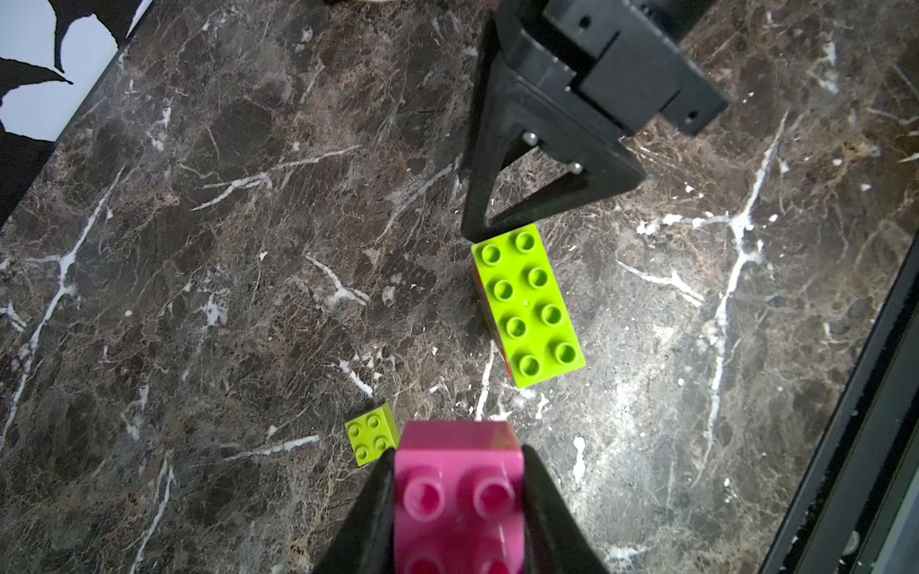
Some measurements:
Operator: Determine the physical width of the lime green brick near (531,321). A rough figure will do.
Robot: Roughly 3 cm.
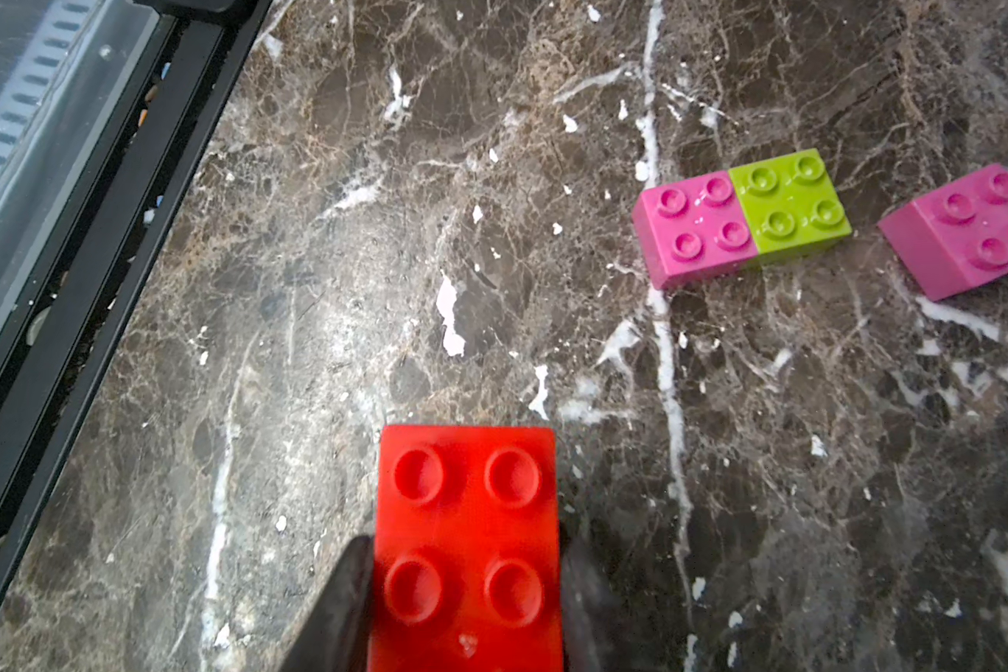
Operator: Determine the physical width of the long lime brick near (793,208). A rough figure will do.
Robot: Roughly 3 cm.
